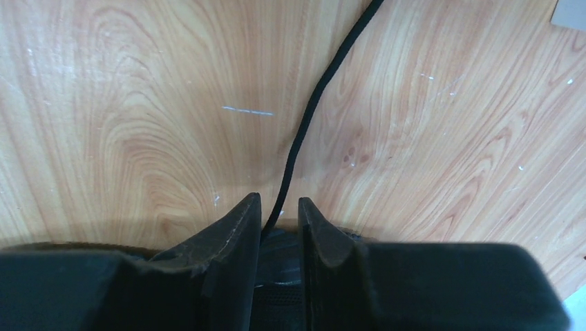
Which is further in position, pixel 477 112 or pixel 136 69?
pixel 477 112

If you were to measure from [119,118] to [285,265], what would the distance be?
0.112m

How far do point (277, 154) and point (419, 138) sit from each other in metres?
0.082

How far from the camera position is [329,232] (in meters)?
0.092

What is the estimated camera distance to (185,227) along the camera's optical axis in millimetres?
167

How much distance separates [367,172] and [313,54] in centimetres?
8.0

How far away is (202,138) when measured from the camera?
0.446 ft

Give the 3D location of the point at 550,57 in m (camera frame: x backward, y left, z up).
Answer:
(-0.155, -0.138, 0.056)

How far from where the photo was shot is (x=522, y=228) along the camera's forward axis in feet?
0.875

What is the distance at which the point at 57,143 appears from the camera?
12.1 cm

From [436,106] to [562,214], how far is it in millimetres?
219

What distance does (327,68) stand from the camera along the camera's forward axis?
12.9 centimetres

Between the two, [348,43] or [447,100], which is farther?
[447,100]

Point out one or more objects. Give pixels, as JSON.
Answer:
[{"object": "thin black lace", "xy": [304, 124]}]

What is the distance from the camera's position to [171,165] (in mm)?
140

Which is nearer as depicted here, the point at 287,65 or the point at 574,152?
the point at 287,65

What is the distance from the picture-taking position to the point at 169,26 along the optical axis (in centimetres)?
10.6

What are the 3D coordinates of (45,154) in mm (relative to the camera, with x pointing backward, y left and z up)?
(-123, 102, 4)
